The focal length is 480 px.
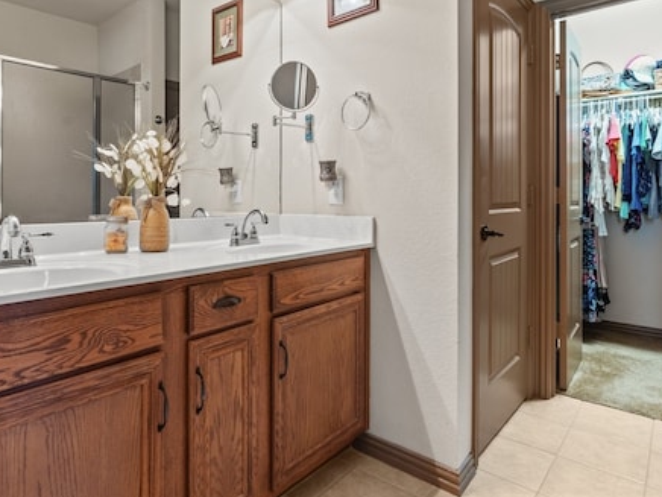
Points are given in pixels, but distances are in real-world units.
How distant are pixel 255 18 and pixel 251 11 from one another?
4cm

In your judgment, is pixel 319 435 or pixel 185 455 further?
pixel 319 435

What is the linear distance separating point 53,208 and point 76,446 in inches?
33.0

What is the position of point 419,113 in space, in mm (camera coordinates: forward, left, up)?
(1760, -324, 495)

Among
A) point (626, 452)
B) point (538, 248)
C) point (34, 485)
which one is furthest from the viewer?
point (538, 248)

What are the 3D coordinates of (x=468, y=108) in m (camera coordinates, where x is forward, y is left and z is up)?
(1.70, -0.48, 0.49)

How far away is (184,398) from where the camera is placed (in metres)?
1.22

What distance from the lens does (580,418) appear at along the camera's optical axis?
2.30 m

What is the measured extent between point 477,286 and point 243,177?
1141 millimetres

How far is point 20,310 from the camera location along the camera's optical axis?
902 mm

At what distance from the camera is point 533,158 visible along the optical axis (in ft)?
7.94

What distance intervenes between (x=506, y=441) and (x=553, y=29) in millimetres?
1964

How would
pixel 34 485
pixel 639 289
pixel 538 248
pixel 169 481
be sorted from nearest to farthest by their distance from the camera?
pixel 34 485 → pixel 169 481 → pixel 538 248 → pixel 639 289

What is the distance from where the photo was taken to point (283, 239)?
2120mm

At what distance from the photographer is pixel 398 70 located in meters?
1.81

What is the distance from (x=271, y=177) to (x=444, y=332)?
1.07 m

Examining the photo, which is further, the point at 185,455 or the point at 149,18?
the point at 149,18

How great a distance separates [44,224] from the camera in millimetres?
1502

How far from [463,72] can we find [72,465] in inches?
63.8

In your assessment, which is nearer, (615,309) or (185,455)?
(185,455)

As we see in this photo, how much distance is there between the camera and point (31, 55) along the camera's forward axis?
1.48 m

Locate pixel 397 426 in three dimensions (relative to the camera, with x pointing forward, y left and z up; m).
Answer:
(1.89, -0.26, -0.70)

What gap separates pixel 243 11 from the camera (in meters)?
2.19
